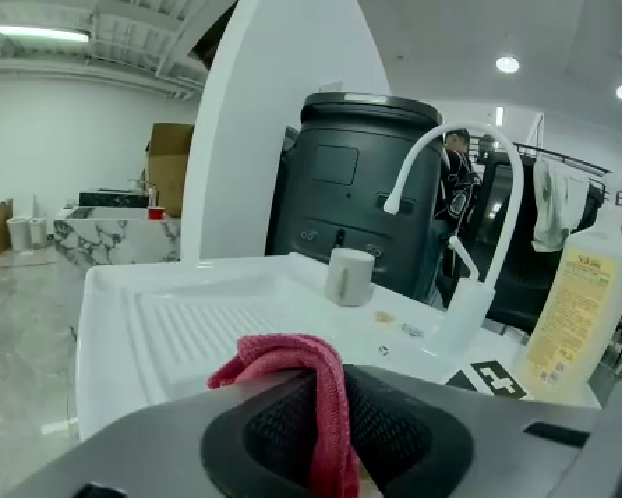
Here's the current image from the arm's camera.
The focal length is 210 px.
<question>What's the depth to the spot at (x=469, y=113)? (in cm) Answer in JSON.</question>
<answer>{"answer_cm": 368.6}</answer>
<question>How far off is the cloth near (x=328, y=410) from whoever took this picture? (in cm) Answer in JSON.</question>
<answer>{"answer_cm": 8.3}</answer>
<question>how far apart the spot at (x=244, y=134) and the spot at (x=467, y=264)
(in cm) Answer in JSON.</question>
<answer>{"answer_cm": 66.9}</answer>
